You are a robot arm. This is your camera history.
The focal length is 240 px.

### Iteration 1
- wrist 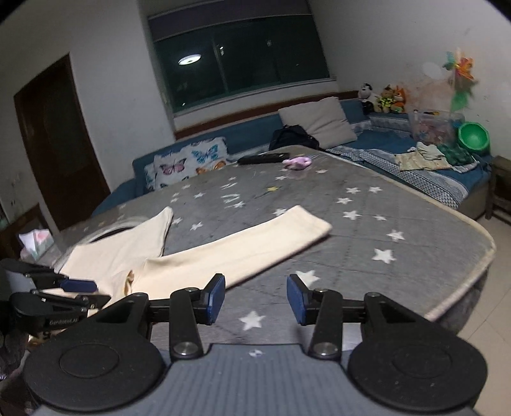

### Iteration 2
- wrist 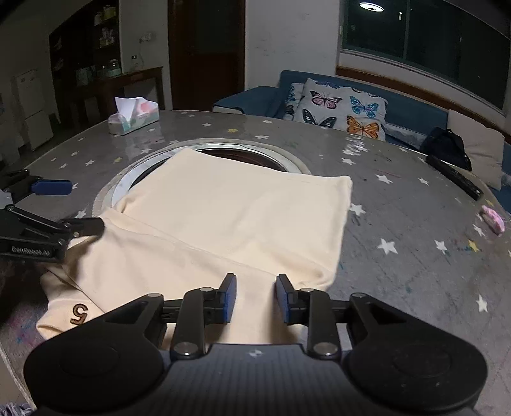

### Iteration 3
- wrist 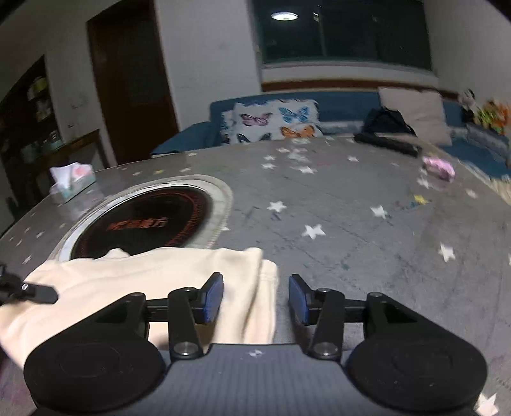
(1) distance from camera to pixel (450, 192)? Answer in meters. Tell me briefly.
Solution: From the lens, pixel (450, 192) is about 0.26 m away.
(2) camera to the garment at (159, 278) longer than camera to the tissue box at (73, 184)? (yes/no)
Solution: no
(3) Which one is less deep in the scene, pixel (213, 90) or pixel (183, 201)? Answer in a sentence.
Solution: Of pixel (183, 201) and pixel (213, 90), the one nearer the lens is pixel (183, 201).
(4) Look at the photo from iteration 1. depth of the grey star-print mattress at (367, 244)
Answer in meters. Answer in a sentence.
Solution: In camera coordinates, the grey star-print mattress at (367, 244) has a depth of 0.25 m.
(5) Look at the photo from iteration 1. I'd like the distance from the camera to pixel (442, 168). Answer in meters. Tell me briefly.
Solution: Pixel (442, 168) has a depth from the camera of 1.00 m.
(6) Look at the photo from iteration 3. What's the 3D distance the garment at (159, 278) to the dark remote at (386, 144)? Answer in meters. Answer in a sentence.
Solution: As the crow flies, the garment at (159, 278) to the dark remote at (386, 144) is 0.49 m.
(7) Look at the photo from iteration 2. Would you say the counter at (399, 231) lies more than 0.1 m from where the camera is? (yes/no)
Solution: yes
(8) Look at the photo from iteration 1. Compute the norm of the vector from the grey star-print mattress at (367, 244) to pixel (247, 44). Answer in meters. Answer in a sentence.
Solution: A straight line from the grey star-print mattress at (367, 244) to pixel (247, 44) would be 2.99 m long.
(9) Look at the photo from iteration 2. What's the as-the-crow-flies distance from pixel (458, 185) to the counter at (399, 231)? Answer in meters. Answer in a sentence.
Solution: distance from pixel (458, 185) to the counter at (399, 231) is roughly 0.29 m
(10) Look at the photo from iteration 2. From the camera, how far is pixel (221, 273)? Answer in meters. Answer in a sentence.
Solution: The distance between the camera and pixel (221, 273) comes out to 0.17 m.
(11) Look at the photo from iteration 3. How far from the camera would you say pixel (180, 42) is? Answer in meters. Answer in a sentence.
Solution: The estimated depth of pixel (180, 42) from the camera is 1.54 m.
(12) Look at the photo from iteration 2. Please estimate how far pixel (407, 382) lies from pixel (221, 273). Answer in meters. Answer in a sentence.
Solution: Pixel (221, 273) lies at a distance from pixel (407, 382) of about 0.15 m.
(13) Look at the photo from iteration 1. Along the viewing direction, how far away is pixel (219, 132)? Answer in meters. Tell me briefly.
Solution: The image puts pixel (219, 132) at a depth of 1.90 m.
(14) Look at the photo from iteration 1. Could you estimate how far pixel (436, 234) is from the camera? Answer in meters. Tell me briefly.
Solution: The camera is separated from pixel (436, 234) by 0.22 m.
